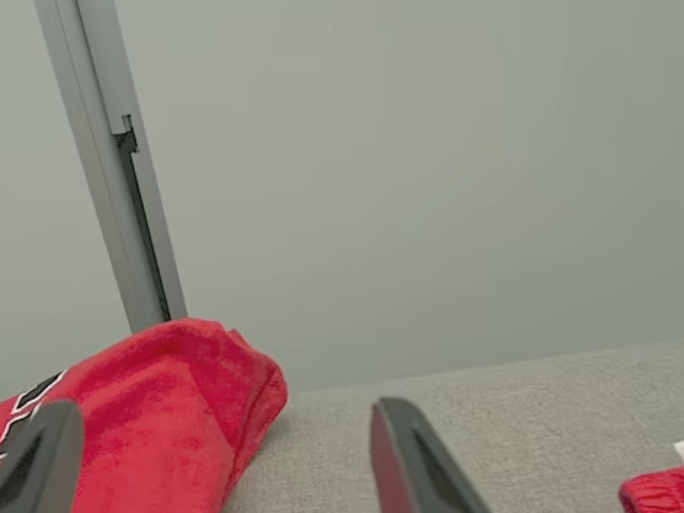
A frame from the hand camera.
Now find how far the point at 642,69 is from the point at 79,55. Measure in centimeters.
49.6
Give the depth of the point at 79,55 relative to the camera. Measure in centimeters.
65.3
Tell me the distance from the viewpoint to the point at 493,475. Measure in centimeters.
31.7
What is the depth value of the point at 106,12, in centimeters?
64.1
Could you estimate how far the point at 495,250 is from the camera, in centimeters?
73.1
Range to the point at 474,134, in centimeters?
69.8
